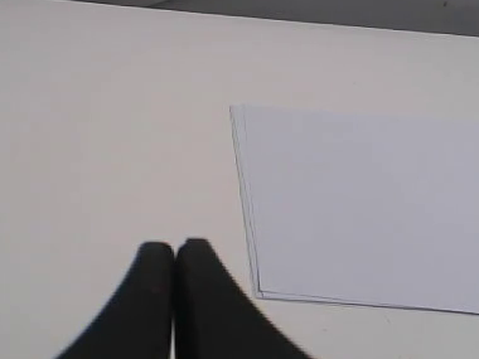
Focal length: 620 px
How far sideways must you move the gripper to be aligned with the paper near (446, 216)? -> right by 18.5 cm
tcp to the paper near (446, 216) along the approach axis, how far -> 27.8 cm
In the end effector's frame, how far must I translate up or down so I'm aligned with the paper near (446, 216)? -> down by 12.1 cm
